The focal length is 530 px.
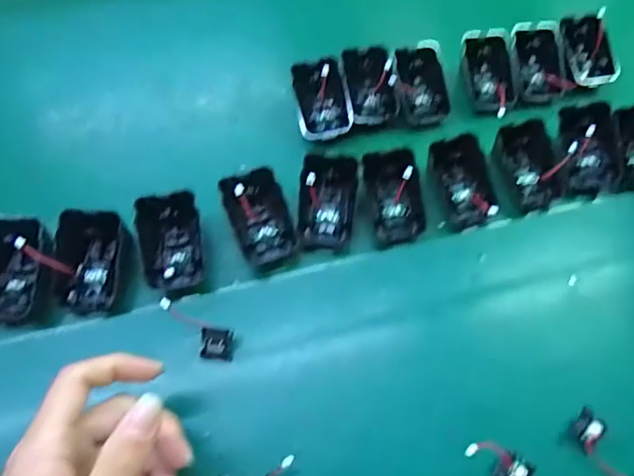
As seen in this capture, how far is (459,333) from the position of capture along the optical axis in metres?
0.376

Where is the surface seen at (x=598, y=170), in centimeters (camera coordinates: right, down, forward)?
(23.7, -5.7, 42.1)

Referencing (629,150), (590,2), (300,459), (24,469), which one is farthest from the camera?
(590,2)

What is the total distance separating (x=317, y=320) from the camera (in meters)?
0.388

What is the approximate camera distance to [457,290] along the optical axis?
38.8 centimetres

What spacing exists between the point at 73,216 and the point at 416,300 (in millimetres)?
250

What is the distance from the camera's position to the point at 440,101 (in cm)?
45.6

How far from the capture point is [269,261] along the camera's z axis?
408 millimetres

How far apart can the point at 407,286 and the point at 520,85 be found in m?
0.220

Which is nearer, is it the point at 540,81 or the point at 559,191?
the point at 559,191

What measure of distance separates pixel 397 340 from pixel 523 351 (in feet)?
0.292

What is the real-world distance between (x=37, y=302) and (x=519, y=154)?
384 millimetres

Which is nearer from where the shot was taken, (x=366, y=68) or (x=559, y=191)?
(x=559, y=191)

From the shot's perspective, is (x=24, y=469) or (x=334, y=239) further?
(x=334, y=239)

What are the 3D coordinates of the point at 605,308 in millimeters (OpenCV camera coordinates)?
(207, 51, 362)

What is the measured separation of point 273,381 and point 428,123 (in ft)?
0.848

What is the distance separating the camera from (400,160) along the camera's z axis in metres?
0.406

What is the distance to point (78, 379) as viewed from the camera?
28.9 centimetres

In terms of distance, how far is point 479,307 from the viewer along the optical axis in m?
0.381

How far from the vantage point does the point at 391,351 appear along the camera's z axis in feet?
1.243

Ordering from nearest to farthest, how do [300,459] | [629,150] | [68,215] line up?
[300,459]
[68,215]
[629,150]

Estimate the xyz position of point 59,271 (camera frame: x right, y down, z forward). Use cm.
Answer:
(-17.7, 2.2, 38.9)

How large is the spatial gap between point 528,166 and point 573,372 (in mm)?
168
